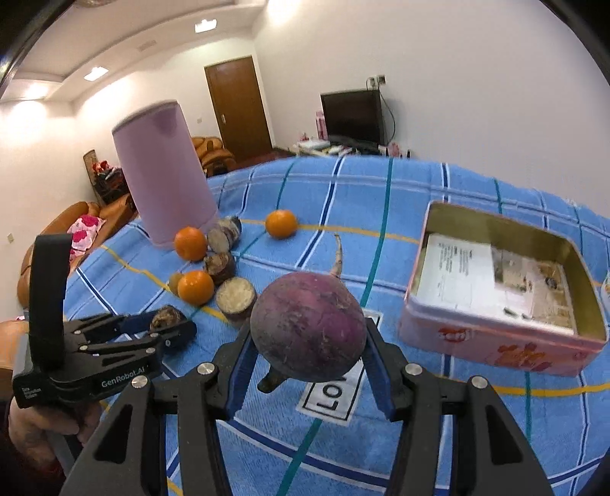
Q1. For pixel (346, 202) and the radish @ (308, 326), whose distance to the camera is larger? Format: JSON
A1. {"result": "pixel (346, 202)"}

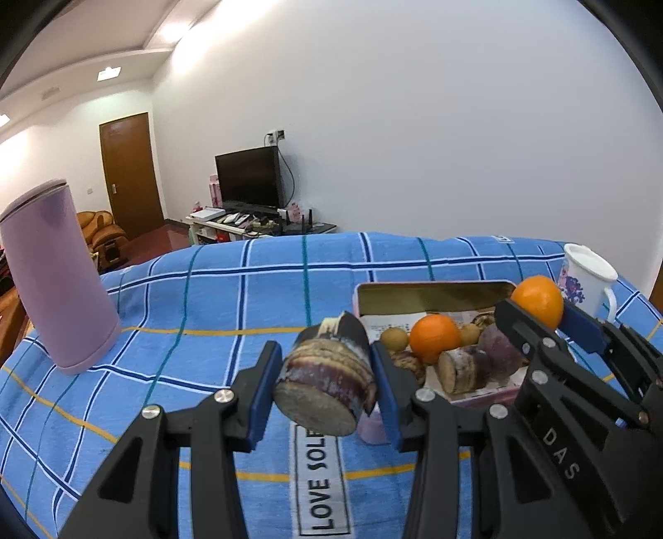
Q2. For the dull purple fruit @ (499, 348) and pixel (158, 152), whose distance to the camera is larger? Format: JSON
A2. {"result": "pixel (158, 152)"}

